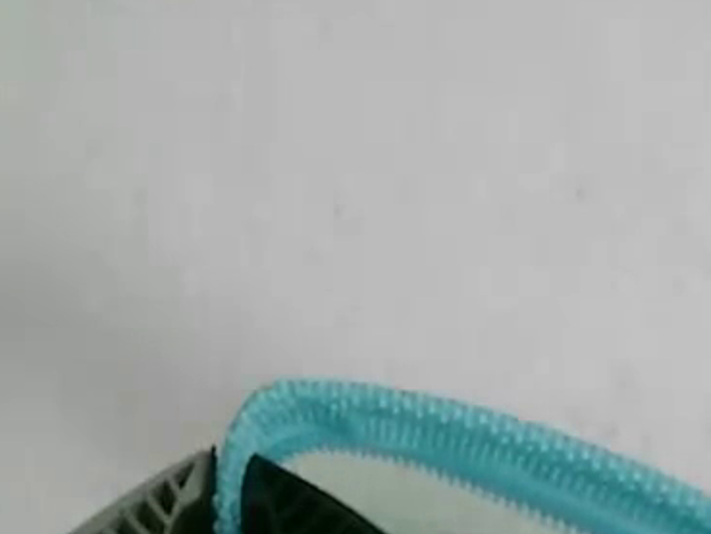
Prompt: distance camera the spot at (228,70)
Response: 295 millimeters

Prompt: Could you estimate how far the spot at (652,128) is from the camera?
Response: 296 millimeters

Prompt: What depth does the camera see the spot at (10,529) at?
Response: 272 millimeters

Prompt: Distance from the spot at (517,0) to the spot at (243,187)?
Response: 110 millimeters

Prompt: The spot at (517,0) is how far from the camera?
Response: 301 millimeters

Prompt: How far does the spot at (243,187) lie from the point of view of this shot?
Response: 289 millimeters

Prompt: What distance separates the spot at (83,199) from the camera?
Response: 287 millimeters

